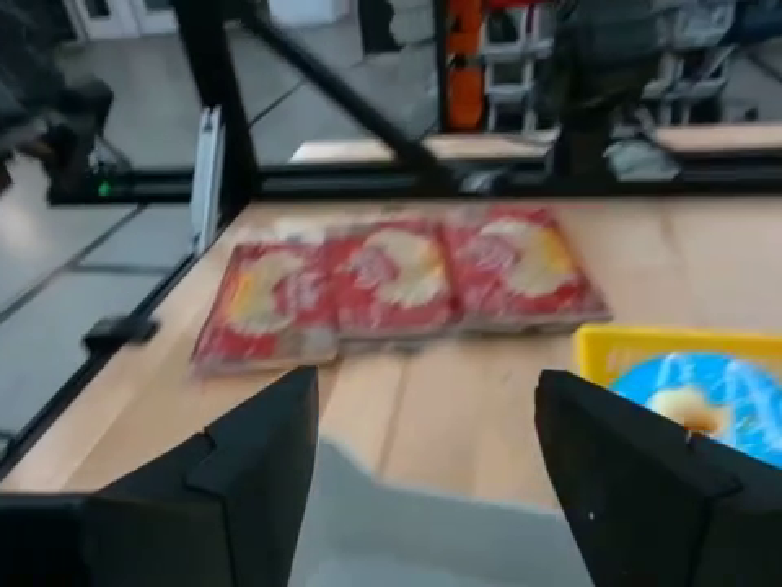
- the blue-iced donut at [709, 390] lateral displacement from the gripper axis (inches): 5.4 to the right
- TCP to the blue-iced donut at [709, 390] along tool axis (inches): 4.1
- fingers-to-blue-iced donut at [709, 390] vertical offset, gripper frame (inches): 2.5 down
